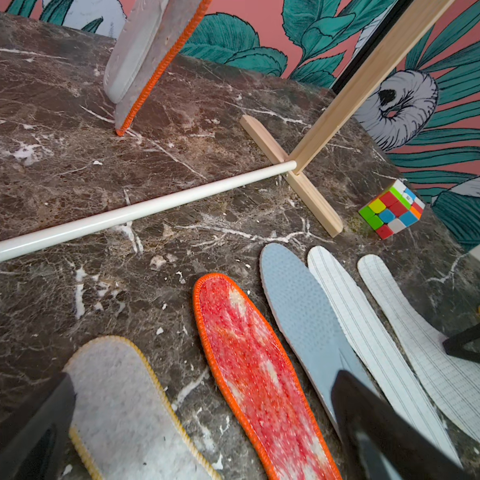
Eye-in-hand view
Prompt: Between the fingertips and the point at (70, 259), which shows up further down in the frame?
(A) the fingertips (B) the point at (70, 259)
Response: A

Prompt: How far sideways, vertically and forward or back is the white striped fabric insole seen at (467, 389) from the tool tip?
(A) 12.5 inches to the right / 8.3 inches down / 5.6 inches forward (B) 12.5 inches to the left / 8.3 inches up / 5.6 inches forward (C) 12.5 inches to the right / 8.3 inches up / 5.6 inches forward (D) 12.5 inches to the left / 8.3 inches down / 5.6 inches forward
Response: A

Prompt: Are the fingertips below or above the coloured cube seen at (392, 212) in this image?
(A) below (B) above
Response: A

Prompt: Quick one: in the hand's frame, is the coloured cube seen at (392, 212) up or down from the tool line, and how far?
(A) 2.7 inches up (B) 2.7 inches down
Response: B

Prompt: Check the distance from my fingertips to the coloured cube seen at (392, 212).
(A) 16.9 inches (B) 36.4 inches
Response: A

